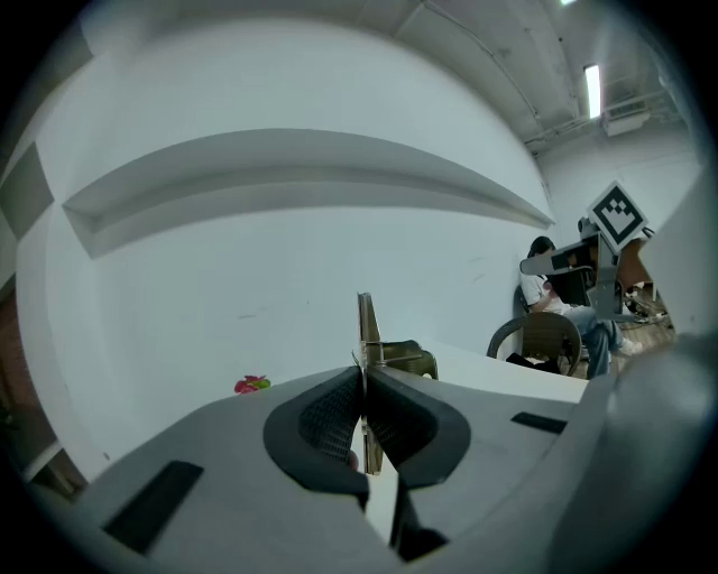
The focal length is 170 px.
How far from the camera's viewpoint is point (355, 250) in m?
0.549

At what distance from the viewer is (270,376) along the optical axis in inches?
16.96

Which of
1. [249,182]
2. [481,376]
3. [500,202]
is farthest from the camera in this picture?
[500,202]

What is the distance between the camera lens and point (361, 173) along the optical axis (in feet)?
1.863

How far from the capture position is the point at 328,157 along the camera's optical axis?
1.526 ft

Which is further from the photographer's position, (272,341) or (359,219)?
(359,219)

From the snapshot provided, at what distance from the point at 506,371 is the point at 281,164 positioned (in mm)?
904

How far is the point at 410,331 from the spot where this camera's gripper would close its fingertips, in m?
0.571

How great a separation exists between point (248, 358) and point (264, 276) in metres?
0.238

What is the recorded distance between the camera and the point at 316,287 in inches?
19.52

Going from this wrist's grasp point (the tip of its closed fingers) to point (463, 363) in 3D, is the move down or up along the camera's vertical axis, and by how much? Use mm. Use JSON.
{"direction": "down", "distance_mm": 191}

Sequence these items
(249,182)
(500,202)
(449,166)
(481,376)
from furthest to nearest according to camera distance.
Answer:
1. (500,202)
2. (449,166)
3. (249,182)
4. (481,376)

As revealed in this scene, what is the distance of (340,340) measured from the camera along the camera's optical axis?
52.1cm

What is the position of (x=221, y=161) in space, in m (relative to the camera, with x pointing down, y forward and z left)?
(-0.351, 0.333, 0.389)

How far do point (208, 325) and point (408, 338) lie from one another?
0.669 metres

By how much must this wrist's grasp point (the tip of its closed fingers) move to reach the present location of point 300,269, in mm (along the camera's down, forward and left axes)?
(-102, 367, 181)

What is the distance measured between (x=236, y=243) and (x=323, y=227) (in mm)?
262

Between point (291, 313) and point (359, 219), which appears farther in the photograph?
point (359, 219)

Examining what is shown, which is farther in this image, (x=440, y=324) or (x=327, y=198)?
(x=440, y=324)

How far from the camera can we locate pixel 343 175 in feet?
1.766

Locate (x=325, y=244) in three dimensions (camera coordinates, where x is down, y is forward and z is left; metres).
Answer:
(-0.128, 0.510, 0.104)

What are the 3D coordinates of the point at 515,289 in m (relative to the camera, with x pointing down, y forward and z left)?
(0.030, 1.134, -1.313)

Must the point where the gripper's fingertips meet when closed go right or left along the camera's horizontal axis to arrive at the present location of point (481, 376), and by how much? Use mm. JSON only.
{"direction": "right", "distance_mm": 327}

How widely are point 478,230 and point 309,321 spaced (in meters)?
1.055

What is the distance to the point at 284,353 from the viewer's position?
0.450m

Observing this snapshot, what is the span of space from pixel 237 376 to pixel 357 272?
0.484 meters

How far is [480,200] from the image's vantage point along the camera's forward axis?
930mm
